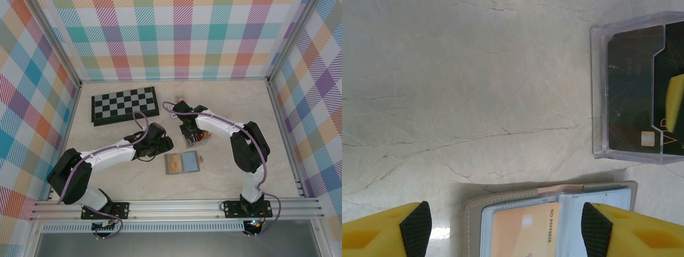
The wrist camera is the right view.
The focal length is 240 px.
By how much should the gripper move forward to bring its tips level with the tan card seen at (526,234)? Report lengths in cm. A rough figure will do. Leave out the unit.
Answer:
5
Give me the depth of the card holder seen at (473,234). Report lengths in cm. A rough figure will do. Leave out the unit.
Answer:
15
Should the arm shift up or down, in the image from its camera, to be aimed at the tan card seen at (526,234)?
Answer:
down
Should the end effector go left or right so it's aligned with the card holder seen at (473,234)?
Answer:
left
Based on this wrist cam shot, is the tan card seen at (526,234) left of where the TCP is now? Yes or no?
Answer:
No
